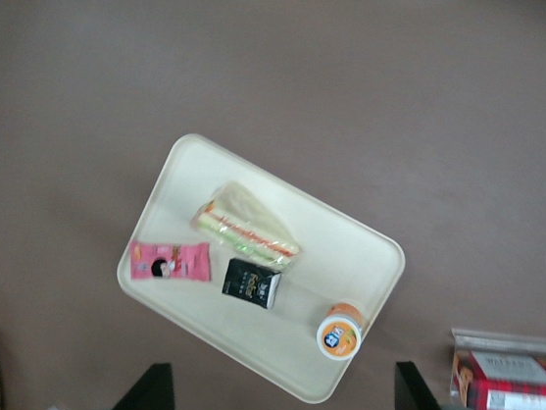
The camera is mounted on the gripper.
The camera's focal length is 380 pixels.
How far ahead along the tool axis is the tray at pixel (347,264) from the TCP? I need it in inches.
14.9in.

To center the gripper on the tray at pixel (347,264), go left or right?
Right.

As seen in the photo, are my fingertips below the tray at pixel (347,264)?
Yes.

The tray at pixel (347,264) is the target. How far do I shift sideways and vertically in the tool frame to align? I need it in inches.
Right by 2.3in, down by 1.4in.

